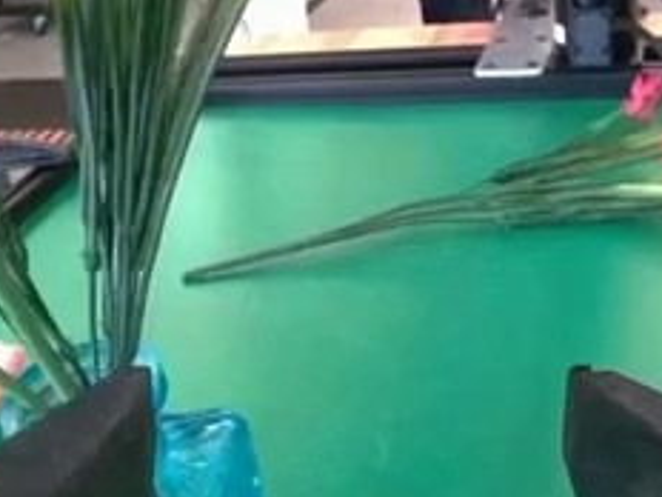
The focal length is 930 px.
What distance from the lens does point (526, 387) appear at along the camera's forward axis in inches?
16.20

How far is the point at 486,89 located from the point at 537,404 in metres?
0.334

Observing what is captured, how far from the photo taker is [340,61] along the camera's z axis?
2.501ft

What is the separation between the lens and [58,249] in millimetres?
587

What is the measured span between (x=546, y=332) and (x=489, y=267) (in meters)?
0.065

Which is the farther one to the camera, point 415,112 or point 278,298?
point 415,112

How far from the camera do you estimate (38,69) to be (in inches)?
138.03

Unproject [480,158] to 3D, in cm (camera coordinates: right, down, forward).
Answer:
(9.6, -5.8, 60.4)

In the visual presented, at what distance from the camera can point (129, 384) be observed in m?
0.099

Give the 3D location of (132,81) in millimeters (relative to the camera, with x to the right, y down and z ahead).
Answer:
(-45, -38, 209)

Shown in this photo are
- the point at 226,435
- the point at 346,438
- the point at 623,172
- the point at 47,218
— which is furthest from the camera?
the point at 47,218

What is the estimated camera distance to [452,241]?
52.4cm

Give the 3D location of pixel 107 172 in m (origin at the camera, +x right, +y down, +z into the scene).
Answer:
(-0.054, -0.018, 0.219)

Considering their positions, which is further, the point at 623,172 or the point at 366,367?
the point at 623,172

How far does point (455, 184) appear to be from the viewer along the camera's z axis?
57.9cm

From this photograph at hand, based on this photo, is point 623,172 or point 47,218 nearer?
point 623,172

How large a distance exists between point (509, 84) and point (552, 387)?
0.320 m

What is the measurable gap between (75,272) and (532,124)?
31.6 centimetres

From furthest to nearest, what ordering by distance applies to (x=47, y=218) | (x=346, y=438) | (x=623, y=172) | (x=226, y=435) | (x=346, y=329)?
(x=47, y=218) > (x=623, y=172) > (x=346, y=329) > (x=346, y=438) > (x=226, y=435)

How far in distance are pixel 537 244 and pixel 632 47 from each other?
226 mm

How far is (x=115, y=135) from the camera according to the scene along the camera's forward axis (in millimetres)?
214

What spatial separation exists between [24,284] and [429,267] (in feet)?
1.031

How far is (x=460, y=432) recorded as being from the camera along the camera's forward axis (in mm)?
393
